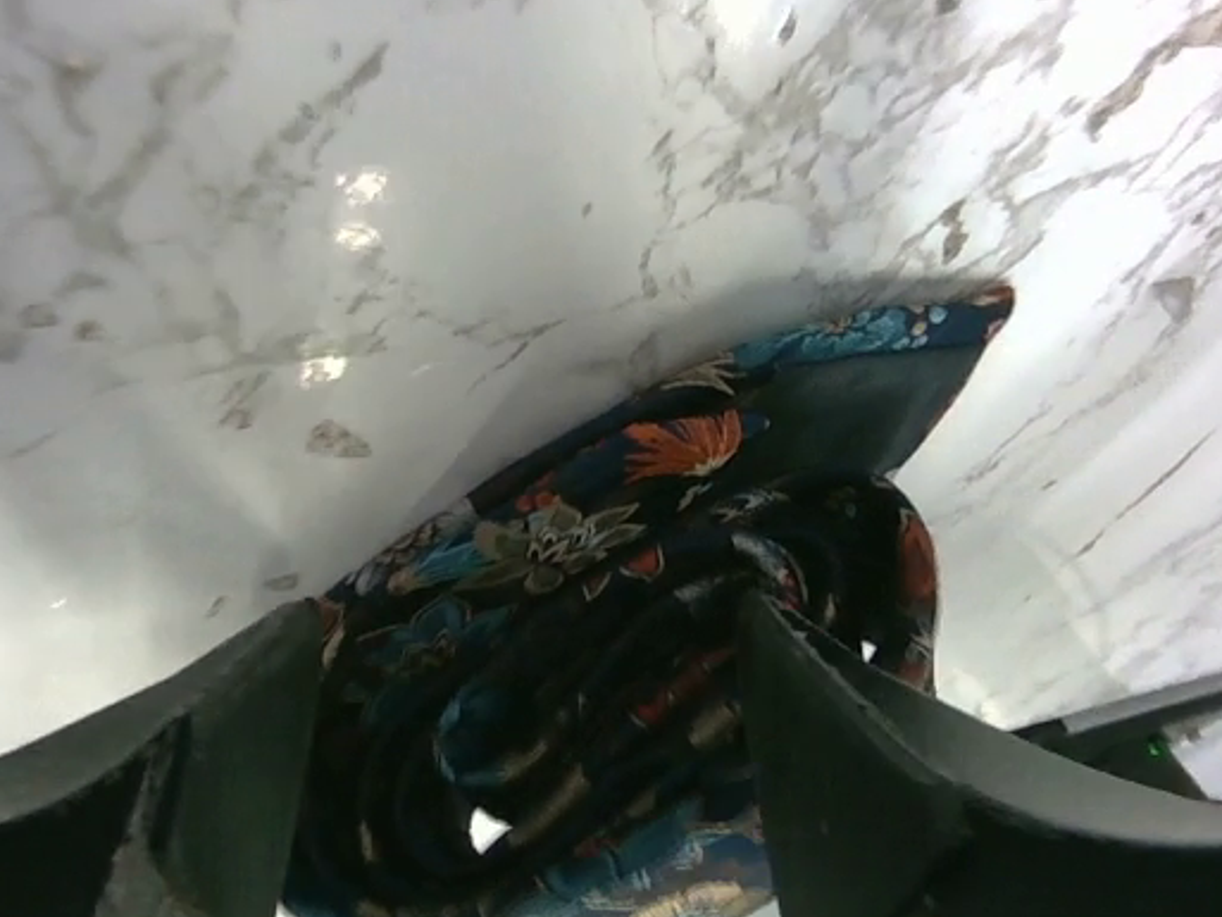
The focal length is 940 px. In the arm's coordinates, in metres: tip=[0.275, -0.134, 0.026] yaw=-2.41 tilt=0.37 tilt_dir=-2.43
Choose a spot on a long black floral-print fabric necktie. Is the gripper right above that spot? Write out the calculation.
Long black floral-print fabric necktie: pixel (532, 656)
Spot straight below the gripper: (506, 566)
Offset right in the picture ~ 0.002 m
Offset up in the picture ~ -0.019 m
Picture right, in the arm's axes = (cos(yaw), sin(yaw)) = (cos(-2.41), sin(-2.41)) = (-0.744, -0.668)
Picture up, in the arm's axes = (-sin(yaw), cos(yaw)) = (0.668, -0.744)
Move = offset right * picture right + offset up * picture up = 0.002 * (-0.744, -0.668) + (-0.019) * (0.668, -0.744) = (-0.014, 0.013) m
Goal = tip + move = (0.275, -0.134) + (-0.014, 0.013) = (0.261, -0.121) m
Length of the move = sqrt((-0.014)**2 + 0.013**2) = 0.019 m
Lined up (within 0.02 m)? 0.019 < 0.02, so yes
